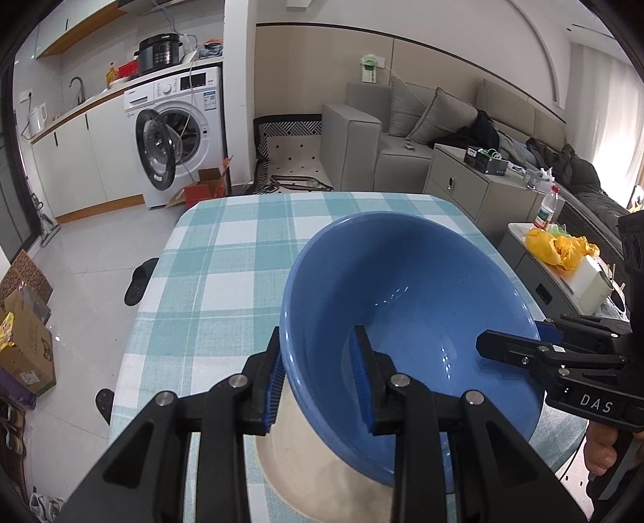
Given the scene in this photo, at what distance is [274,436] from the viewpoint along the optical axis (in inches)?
7.27

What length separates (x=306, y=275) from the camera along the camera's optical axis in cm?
12.3

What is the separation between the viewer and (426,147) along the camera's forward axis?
1.454 metres

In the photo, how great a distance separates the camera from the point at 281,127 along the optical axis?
1.746 meters

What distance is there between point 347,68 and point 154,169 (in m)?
1.540

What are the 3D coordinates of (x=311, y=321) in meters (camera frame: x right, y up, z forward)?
(-0.006, -0.030, 0.125)

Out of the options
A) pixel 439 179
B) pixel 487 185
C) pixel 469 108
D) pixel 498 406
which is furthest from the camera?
pixel 469 108

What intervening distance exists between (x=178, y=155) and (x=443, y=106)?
1.612m

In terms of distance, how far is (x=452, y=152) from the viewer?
0.955m

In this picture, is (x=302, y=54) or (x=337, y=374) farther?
(x=302, y=54)

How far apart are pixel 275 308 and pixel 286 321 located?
248mm

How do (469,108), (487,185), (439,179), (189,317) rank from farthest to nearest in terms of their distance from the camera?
(469,108), (439,179), (487,185), (189,317)

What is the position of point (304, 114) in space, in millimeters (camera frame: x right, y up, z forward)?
(-136, 1147, 1702)

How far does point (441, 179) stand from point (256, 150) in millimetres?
1415

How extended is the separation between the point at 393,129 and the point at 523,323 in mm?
1827

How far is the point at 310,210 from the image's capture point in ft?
1.760

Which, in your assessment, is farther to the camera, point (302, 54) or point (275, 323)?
point (302, 54)

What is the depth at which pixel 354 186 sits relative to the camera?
137.6 cm

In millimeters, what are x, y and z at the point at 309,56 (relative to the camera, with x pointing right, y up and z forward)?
(-86, 1531, 1396)

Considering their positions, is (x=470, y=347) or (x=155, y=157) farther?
(x=155, y=157)

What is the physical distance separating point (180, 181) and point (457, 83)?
238.2 centimetres

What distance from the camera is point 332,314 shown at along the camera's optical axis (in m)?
0.147

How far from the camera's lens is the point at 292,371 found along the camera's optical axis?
0.081 metres
